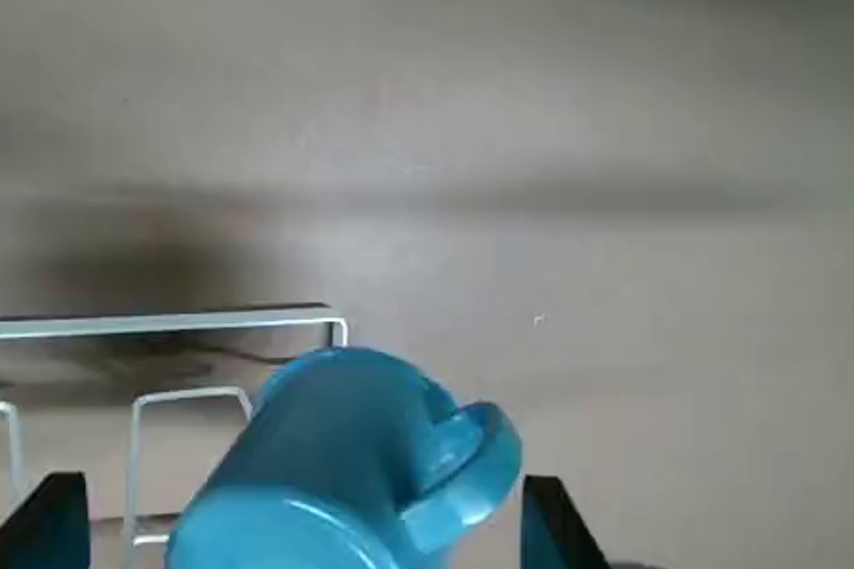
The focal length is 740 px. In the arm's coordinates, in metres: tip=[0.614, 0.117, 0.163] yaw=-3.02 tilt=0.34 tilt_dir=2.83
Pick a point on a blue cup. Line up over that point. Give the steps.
Blue cup: pixel (328, 545)
Where the gripper would land: (294, 456)
Error right in the picture: about 0.003 m
Error up in the picture: about -0.015 m
Picture right, in the arm's axes = (cos(yaw), sin(yaw)) = (cos(-3.02), sin(-3.02)) = (-0.993, -0.121)
Picture up, in the arm's axes = (-sin(yaw), cos(yaw)) = (0.121, -0.993)
Move = error right * picture right + error up * picture up = 0.003 * (-0.993, -0.121) + (-0.015) * (0.121, -0.993) = (-0.005, 0.015) m
New position = tip + move = (0.614, 0.117) + (-0.005, 0.015) = (0.609, 0.132) m
Distance to move = sqrt((-0.005)^2 + 0.015^2) = 0.016 m
Lined up before moving (within 0.02 m)? 0.016 < 0.02, so yes
